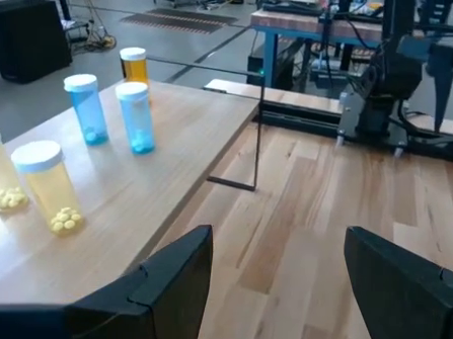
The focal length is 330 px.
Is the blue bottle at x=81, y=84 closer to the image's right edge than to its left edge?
No.
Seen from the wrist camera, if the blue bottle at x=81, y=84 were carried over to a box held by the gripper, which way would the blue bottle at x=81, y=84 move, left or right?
Right.
